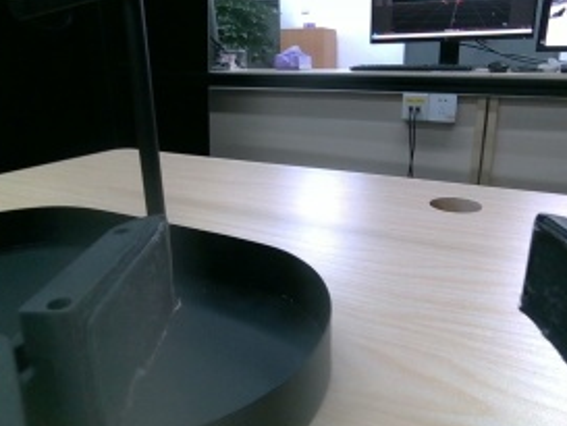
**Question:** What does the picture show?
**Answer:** A dark, rounded tray sits on a light wood-grain table in an office-like room, with dark gripper fingers in the foreground.

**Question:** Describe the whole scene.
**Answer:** A light wooden tabletop fills much of the view, with a dark rounded container with raised sides on the left and dark gripper parts at the left and right. Behind it, a low partition carries a power outlet with cables plugged in. Computer screens, a purple item and some greenery can be seen beyond the partition.

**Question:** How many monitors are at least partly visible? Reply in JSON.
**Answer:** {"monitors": 2}

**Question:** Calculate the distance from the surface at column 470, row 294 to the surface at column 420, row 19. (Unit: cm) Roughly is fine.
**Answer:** 166

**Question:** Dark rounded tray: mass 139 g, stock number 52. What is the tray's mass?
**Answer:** The tray's mass is 139 g.

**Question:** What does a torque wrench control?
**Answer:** How tightly a fastener is turned

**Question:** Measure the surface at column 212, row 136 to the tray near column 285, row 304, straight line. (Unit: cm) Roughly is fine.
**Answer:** 171

